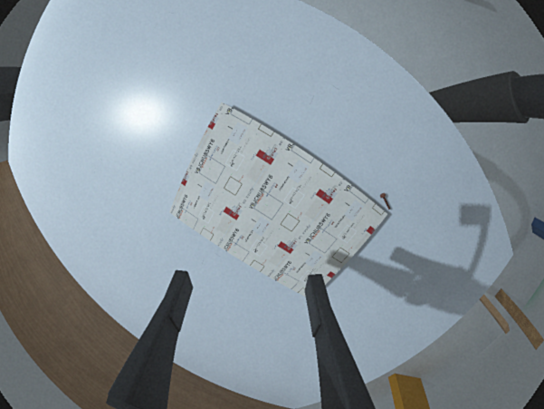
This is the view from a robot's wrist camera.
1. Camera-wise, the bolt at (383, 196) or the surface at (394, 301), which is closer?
the bolt at (383, 196)
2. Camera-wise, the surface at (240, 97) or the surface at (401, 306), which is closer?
the surface at (240, 97)
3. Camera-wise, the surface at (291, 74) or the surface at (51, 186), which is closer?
the surface at (291, 74)
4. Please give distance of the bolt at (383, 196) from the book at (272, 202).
~12.6 cm
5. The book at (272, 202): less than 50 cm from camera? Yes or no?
yes
